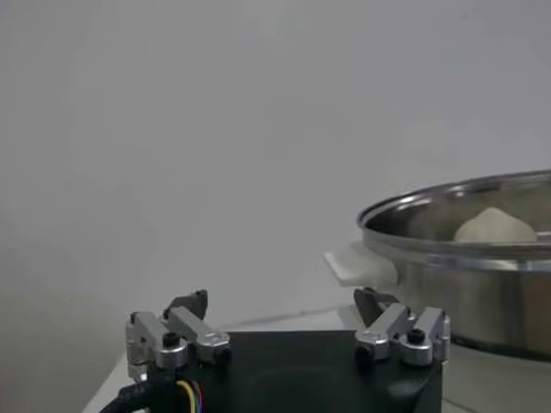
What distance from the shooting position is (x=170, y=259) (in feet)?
2.189

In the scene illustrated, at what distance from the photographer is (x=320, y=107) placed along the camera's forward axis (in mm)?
635

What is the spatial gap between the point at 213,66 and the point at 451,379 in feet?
1.817

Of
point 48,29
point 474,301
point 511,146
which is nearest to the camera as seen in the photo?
point 474,301

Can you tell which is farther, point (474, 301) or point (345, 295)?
point (345, 295)

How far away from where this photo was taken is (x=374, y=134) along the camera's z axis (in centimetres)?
64.5

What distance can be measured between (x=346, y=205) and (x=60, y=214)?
51.5 cm

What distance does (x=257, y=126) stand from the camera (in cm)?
63.7

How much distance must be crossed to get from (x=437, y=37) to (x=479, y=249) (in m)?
0.518

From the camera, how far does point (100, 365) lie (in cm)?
69.4

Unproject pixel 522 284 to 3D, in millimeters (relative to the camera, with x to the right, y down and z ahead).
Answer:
(145, 46, 219)

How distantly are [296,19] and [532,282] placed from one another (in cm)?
54.1

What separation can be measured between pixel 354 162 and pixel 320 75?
158 millimetres

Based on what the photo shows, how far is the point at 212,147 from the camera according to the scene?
0.640 meters

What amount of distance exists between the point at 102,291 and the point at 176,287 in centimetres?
13.9

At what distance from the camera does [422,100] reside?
25.13 inches

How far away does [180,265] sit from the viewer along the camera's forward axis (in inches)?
26.35

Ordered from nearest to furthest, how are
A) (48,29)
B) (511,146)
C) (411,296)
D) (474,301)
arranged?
(474,301) → (411,296) → (48,29) → (511,146)

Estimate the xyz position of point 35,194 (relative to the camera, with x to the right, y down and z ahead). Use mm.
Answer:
(-431, -21, 643)

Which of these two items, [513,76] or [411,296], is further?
[513,76]

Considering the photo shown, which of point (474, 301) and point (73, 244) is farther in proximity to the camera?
point (73, 244)

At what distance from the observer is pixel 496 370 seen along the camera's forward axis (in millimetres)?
243

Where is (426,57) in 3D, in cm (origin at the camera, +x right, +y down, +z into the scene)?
(25.4, -25.0, 62.7)
